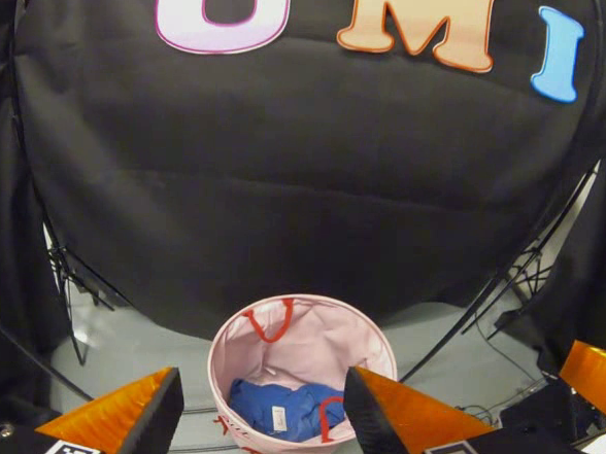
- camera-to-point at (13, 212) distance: 57.8 cm
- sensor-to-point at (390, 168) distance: 68.1 cm
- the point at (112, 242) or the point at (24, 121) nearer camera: the point at (24, 121)
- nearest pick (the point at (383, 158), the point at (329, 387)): the point at (383, 158)
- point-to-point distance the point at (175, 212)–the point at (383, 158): 49.5 cm
